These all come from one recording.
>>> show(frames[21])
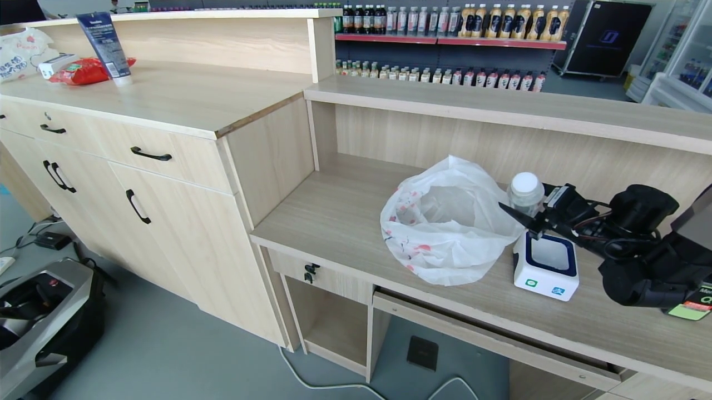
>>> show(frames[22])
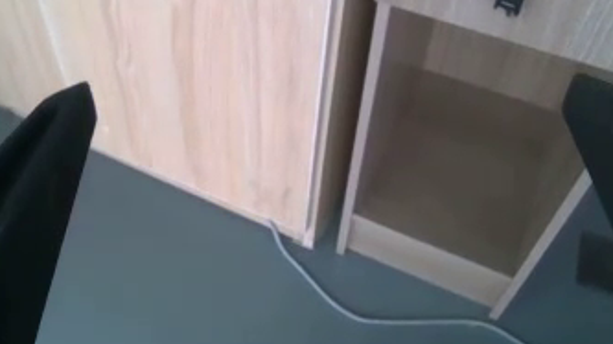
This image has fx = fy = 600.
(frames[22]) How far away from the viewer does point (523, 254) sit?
90.9 cm

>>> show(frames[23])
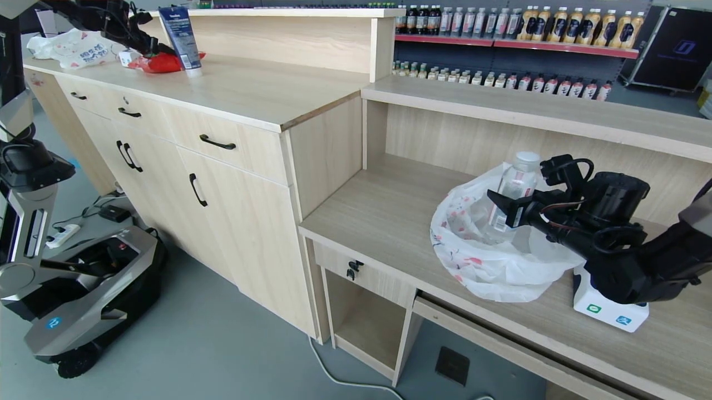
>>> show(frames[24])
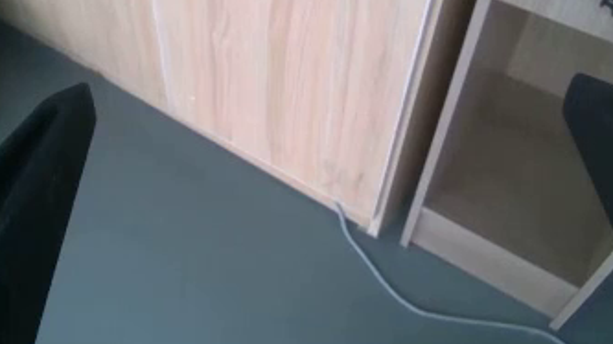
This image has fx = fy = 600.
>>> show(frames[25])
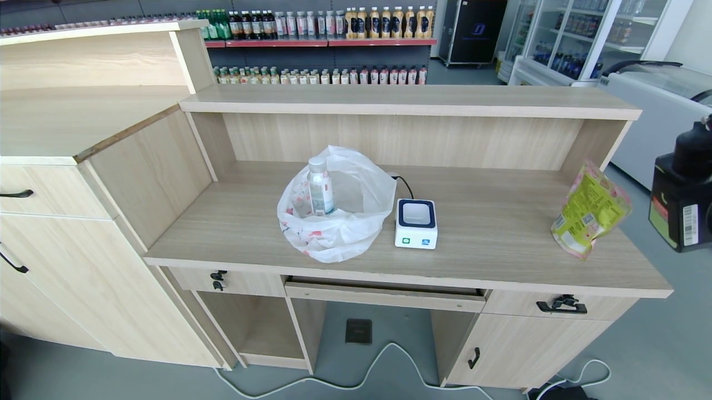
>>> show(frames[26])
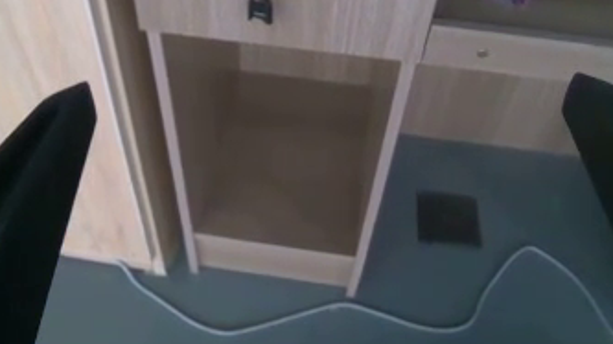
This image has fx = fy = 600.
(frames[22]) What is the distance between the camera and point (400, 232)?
96.9 cm

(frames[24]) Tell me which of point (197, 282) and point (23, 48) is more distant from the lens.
Point (23, 48)

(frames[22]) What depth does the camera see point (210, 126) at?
88.1 cm

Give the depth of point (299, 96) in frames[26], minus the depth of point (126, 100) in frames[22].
20.4 cm

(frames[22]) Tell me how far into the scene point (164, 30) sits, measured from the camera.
76.8 cm

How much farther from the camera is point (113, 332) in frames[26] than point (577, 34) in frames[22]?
39.0 cm

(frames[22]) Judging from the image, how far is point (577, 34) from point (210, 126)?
49.7 cm

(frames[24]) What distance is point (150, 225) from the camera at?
107.4 cm

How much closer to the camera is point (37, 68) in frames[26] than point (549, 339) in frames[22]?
36.0 cm

